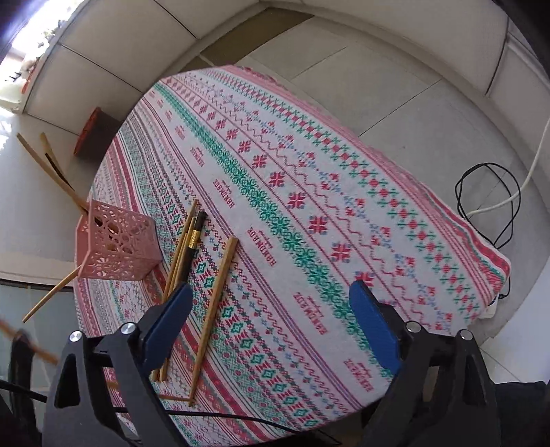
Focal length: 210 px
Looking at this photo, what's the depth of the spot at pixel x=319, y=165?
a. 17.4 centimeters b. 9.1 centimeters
a.
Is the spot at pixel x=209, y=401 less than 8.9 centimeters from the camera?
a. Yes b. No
b.
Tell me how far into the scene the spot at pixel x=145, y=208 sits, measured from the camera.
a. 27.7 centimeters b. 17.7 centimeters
a.
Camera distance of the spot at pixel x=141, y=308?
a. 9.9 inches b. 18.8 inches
a.
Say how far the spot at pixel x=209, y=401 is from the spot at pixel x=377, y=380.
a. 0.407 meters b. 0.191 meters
b.
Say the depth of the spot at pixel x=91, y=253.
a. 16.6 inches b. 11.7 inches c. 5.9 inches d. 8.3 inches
c.
